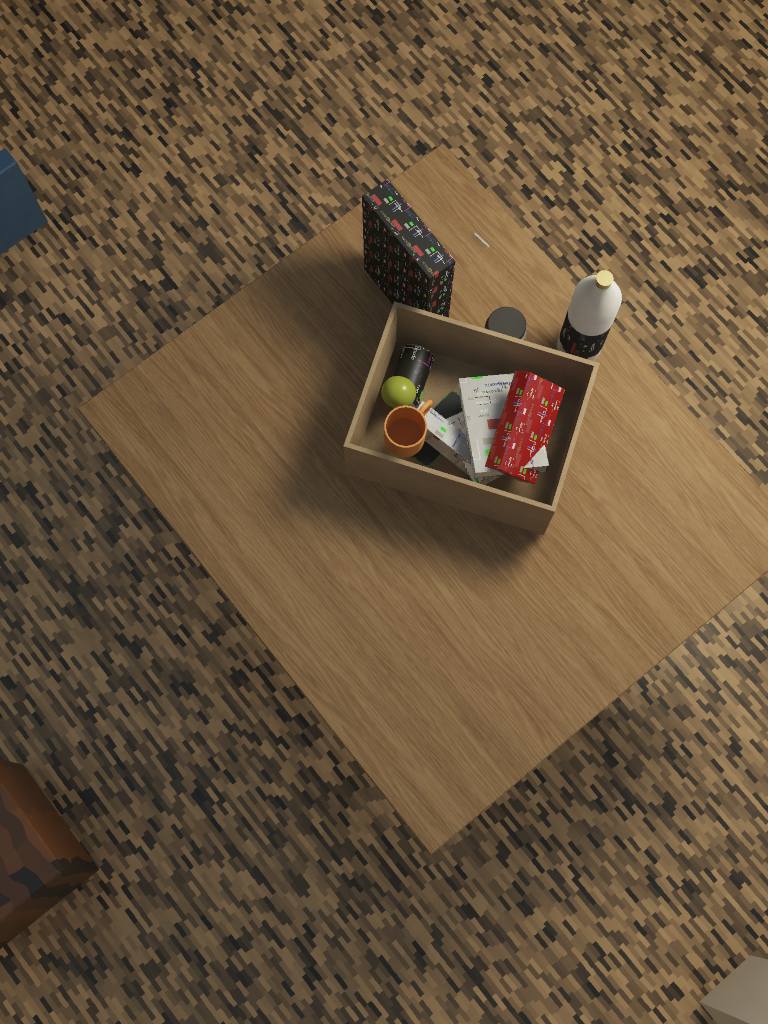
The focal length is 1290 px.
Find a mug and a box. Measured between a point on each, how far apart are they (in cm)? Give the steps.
Mug: at (406, 429), depth ≈ 241.8 cm
Box: at (524, 425), depth ≈ 236.5 cm
Difference across the image ≈ 21.5 cm
Depth difference = 241.8 − 236.5 = 5.3 cm
Straight-line distance = √(difference across the image² + depth difference²) = √(21.5² + 5.3²) = 22.1 cm
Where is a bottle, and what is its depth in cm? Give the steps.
Location: (590, 316)
Edge pixels: (569, 306), (613, 321)
Span in pixels = √((613 − 569)² + (321 − 306)²) = 46 px
Real span ≈ 8.6 cm
Distance from the camera = focal length × real span ÷ span in pixels = 1290 × 8.6 ÷ 46 = 241.2 cm
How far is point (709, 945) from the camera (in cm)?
306.0
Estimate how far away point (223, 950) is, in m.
3.057
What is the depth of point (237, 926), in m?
3.071
